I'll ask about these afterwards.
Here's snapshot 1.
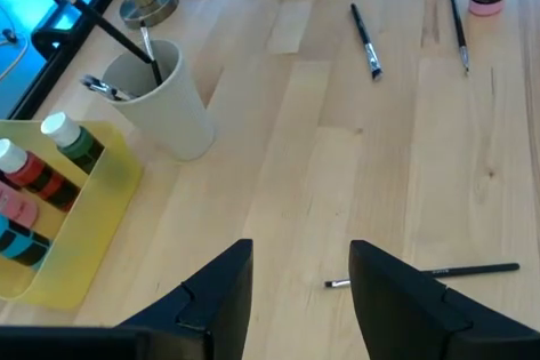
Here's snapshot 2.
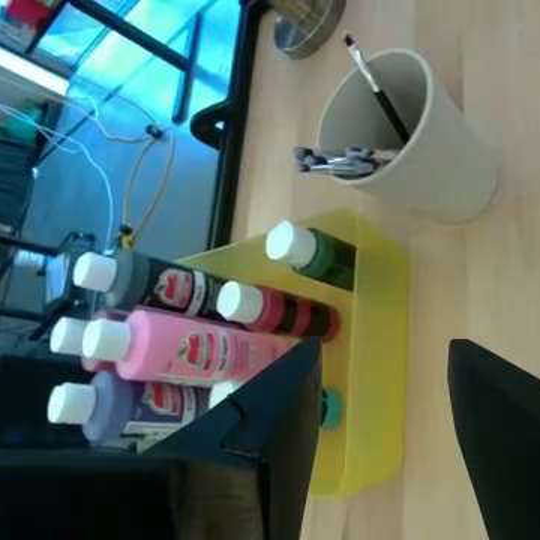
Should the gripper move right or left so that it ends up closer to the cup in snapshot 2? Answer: Right.
